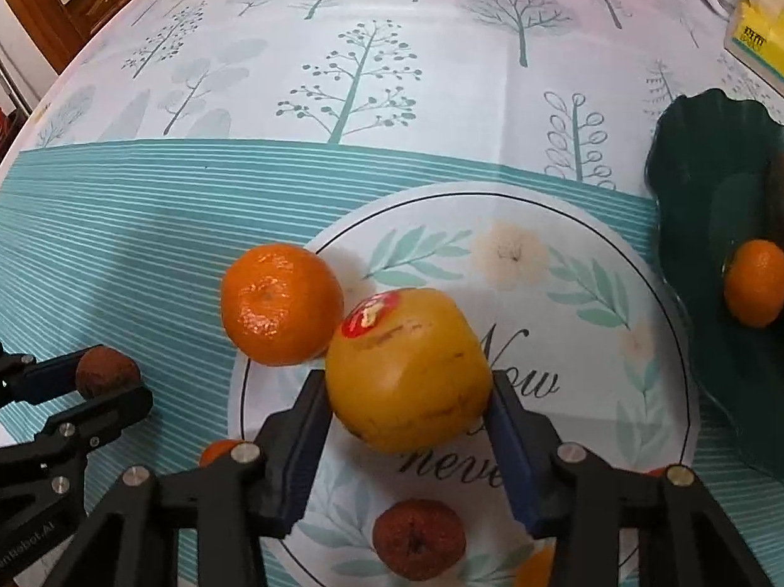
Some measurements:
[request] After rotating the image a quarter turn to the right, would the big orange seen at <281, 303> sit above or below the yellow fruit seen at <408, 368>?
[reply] Above
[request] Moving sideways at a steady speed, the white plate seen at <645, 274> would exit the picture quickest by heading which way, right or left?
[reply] Right
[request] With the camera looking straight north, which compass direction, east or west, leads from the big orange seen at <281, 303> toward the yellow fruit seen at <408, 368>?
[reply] East
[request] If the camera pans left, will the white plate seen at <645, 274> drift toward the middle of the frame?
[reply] No
